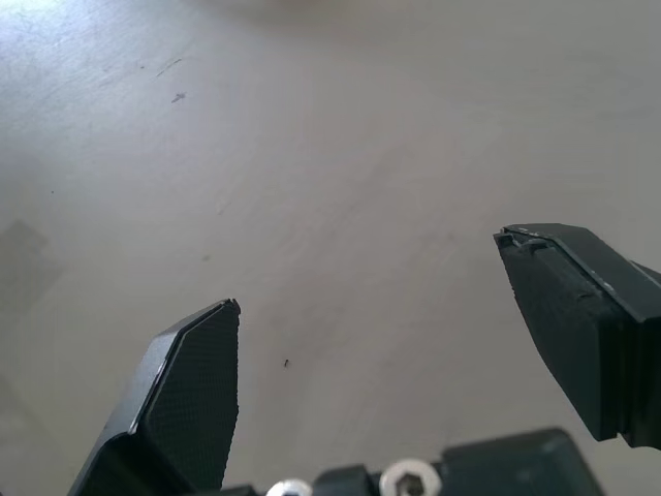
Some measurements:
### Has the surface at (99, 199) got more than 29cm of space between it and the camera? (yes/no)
no

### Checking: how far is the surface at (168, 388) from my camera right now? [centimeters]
7cm

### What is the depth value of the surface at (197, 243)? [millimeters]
167mm

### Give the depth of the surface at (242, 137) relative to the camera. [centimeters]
19cm

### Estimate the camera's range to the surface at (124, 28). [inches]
10in

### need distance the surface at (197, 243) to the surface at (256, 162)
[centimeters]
4cm

